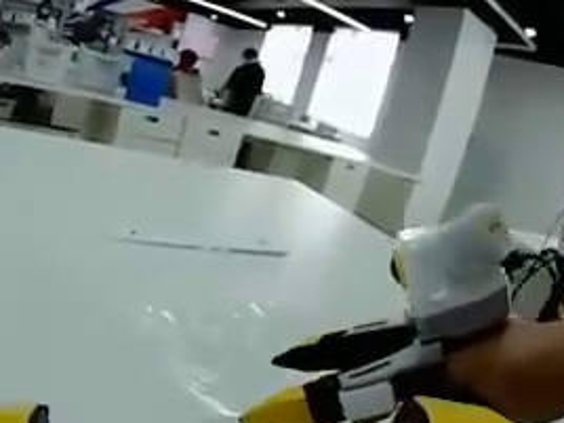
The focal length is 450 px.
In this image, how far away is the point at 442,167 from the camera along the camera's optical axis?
4535mm

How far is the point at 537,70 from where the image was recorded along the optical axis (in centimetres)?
433.9

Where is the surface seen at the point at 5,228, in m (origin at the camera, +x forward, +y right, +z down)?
(0.482, -0.346, 0.023)

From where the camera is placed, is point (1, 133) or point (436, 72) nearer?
point (1, 133)

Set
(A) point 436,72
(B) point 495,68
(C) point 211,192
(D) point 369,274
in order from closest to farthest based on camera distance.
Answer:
(D) point 369,274 < (C) point 211,192 < (A) point 436,72 < (B) point 495,68

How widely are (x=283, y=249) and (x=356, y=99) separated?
5.019 m

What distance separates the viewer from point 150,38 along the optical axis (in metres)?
4.996

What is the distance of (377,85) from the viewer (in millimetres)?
5239

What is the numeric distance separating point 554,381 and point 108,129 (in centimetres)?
268.9

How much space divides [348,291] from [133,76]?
2.256m

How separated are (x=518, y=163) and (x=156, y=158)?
4.514 metres

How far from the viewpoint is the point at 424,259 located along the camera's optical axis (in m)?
0.261

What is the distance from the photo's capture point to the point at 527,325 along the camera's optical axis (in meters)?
0.243

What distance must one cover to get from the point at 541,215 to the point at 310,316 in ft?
14.931

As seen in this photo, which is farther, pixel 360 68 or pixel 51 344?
pixel 360 68

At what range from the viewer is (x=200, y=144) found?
2.653 m

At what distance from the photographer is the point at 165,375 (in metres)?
0.351

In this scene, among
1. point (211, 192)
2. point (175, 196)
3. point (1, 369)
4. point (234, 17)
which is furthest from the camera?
point (234, 17)

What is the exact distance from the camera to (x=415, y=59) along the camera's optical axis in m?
4.524

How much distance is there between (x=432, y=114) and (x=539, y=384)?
4450mm

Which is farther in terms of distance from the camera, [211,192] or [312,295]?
[211,192]

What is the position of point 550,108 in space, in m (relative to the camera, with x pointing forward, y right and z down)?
(4.200, 3.013, -1.097)

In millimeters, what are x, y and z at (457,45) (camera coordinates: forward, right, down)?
(4102, 1845, -1672)
